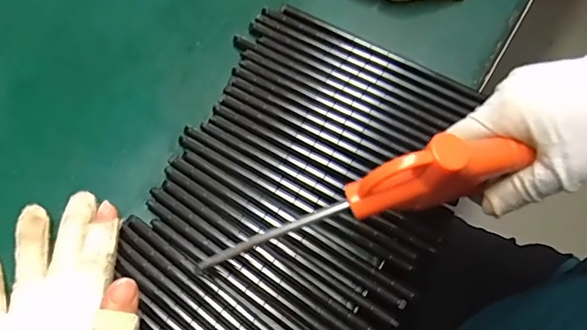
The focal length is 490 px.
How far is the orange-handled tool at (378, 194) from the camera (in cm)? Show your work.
Edge pixels: (199, 273), (483, 139)
Physical size across the line of sight ≈ 16.3 cm
Size in the image = sqrt((483 - 199)^2 + (273 - 139)^2) = 314 px
Depth = focal length * physical size / size in the image = 490 * 16.3 / 314 = 25.4 cm
